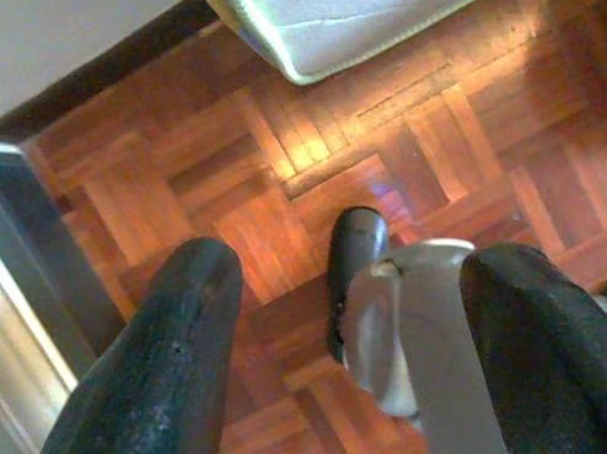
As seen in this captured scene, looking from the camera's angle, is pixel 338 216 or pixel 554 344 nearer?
pixel 554 344

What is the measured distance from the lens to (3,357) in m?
0.518

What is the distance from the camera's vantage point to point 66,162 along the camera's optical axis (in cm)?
66.3

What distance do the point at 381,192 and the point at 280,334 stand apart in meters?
0.240

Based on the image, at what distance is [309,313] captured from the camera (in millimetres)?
676

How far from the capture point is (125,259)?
69.0cm

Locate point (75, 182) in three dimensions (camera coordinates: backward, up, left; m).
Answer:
(-0.667, 0.059, 0.303)

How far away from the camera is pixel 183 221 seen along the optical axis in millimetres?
682

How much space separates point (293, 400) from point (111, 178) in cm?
39.6

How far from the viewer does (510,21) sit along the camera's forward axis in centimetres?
61.1

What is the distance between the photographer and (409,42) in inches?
24.57

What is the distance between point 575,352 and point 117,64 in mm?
603

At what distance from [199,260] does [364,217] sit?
1.809 ft

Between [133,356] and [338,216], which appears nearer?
[133,356]

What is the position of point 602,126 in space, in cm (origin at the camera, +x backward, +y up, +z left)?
(-62.1, 12.8, -38.3)

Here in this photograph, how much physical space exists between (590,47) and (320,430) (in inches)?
24.55

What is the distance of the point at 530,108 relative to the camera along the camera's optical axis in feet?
2.055

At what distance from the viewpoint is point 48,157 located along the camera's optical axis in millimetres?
662

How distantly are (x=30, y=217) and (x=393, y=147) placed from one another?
45.6 cm

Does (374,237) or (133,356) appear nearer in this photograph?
(133,356)

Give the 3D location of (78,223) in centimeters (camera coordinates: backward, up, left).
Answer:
(-67.7, 0.3, 30.5)
